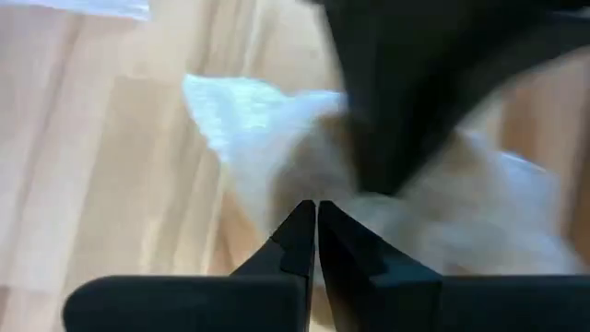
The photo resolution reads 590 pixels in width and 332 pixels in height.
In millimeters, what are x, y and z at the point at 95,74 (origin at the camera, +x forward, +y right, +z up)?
(176, -118, 55)

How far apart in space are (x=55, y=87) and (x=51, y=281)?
0.113 m

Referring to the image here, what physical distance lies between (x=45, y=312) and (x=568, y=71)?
342 mm

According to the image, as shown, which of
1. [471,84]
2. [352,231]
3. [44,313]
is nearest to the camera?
[471,84]

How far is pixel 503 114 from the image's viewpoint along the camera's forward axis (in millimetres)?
181

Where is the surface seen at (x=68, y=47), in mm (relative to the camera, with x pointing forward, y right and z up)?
(176, -135, 71)

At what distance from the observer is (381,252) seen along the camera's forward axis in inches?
2.68

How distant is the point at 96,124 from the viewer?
0.573ft

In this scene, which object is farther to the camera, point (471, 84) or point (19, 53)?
point (19, 53)

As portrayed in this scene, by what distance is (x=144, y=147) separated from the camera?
175mm

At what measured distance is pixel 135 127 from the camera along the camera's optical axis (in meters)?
0.175

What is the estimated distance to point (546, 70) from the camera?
0.182m

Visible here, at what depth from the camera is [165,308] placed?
36 mm

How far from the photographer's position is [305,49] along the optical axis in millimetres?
179

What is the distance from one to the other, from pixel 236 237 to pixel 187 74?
10.0cm

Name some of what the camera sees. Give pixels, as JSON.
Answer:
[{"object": "wrap", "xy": [300, 180]}]

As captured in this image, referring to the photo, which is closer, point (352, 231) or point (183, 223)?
point (352, 231)
